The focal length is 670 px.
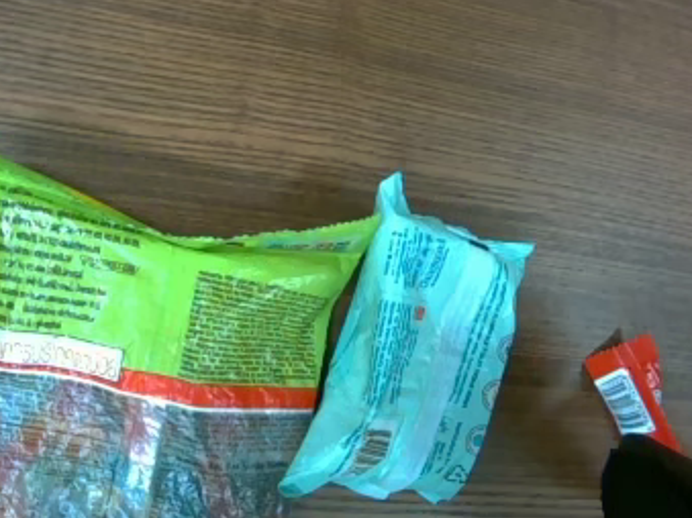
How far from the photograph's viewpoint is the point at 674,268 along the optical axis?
345mm

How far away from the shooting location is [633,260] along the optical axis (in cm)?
33.5

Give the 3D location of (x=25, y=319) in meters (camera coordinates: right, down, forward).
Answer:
(-0.109, 0.021, 0.217)

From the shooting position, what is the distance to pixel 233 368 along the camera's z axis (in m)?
0.236

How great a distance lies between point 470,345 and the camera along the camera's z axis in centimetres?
26.4

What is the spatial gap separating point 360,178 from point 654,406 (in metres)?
0.185

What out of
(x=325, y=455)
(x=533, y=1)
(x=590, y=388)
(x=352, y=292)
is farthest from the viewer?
(x=590, y=388)

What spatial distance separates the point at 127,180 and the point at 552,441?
8.97 inches

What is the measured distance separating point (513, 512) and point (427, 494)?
7.0 cm

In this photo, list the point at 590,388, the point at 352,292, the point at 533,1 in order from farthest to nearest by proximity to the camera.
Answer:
the point at 590,388, the point at 533,1, the point at 352,292

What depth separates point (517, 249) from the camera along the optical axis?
0.289 metres

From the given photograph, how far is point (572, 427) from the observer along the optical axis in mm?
329

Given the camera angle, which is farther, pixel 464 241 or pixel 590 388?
pixel 590 388

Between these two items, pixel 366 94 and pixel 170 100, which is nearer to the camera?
pixel 170 100

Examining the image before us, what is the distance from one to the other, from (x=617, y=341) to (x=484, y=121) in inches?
5.00

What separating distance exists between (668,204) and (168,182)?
24.3 cm

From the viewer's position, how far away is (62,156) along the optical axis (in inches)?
9.30

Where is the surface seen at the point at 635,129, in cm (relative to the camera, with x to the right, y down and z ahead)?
(13.8, -6.2, 33.0)

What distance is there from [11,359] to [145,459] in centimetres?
5.8

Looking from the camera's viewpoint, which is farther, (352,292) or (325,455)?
(352,292)

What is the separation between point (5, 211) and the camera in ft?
0.686

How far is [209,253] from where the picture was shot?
231 millimetres

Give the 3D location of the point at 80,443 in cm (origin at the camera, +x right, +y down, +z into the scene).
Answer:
(-9.3, 6.5, 22.5)
